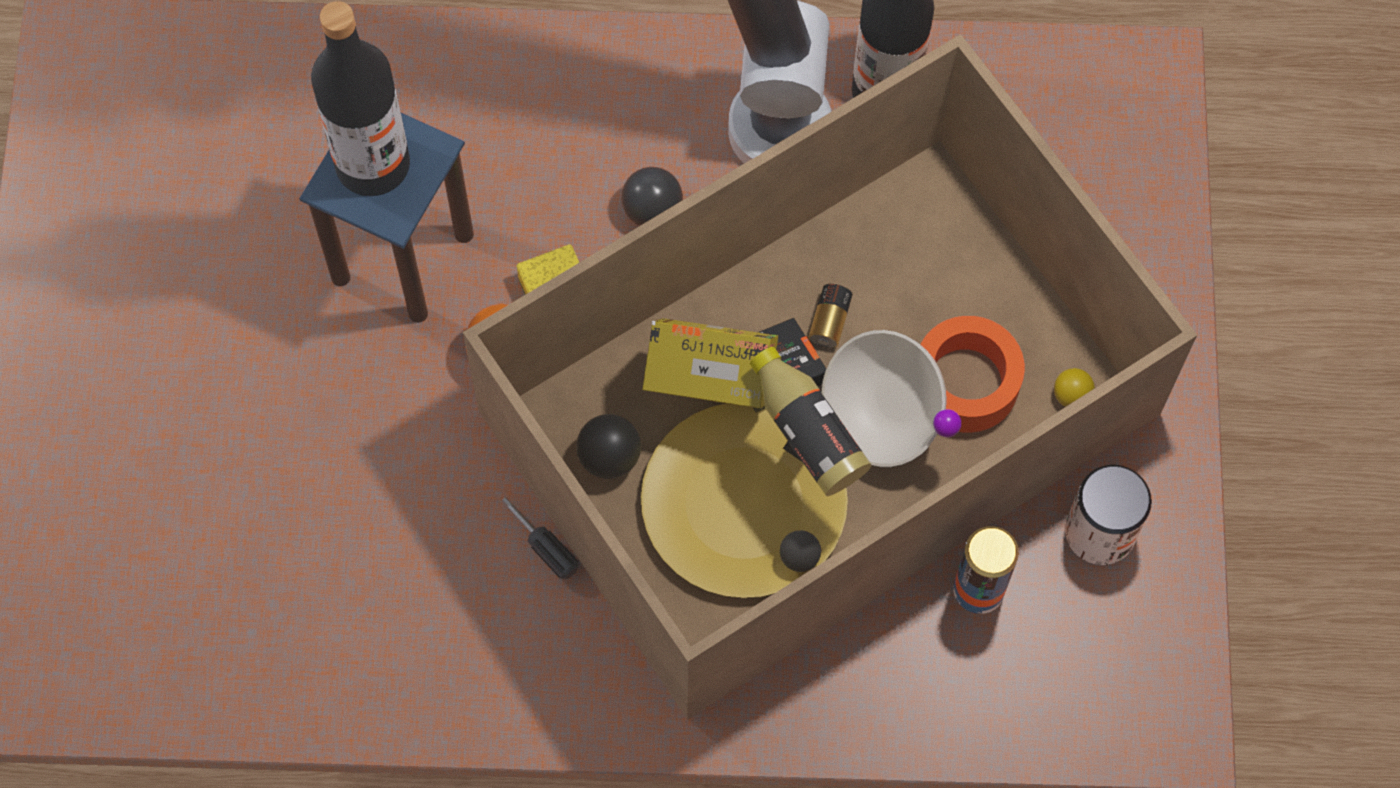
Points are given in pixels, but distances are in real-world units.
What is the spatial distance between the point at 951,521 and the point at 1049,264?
344mm

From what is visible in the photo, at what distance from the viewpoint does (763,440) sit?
9.340 feet

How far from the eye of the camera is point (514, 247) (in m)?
2.94

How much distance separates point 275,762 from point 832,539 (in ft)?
2.00

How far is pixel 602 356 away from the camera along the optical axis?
2888mm

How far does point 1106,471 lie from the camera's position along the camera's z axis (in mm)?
2731

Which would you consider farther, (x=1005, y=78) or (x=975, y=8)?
(x=975, y=8)

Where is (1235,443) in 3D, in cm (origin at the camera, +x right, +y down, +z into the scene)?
(73.1, 6.8, 370.7)

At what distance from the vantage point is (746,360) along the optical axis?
274.2cm

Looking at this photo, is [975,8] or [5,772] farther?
[975,8]

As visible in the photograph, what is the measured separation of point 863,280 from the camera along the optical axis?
292.2 centimetres

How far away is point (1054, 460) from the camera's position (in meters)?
2.75

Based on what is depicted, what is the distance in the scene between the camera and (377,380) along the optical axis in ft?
9.45

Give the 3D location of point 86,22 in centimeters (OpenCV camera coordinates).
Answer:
(-68.6, -41.5, 303.3)

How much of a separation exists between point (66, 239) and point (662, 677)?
81.4 centimetres

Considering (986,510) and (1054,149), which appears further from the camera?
(1054,149)

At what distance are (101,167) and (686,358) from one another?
0.71 metres
